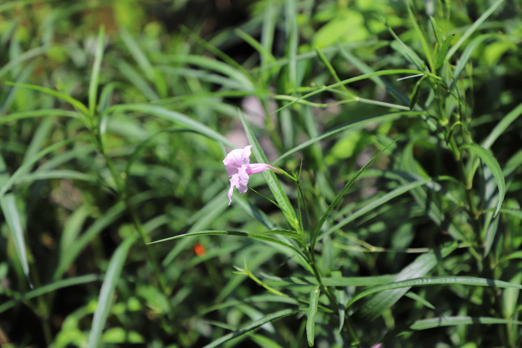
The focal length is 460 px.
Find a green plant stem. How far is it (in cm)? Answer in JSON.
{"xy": [133, 215], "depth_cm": 33.7}
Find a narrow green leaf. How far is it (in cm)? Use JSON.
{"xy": [354, 80], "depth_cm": 25.2}
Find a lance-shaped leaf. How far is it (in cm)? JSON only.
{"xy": [270, 176], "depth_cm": 26.5}
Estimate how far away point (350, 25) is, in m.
0.44
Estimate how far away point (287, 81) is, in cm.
37.3
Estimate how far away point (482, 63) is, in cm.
39.8
